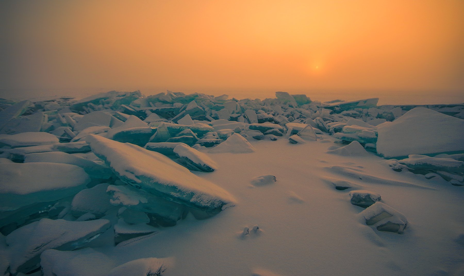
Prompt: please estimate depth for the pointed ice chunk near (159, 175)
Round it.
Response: approximately 2.0 meters

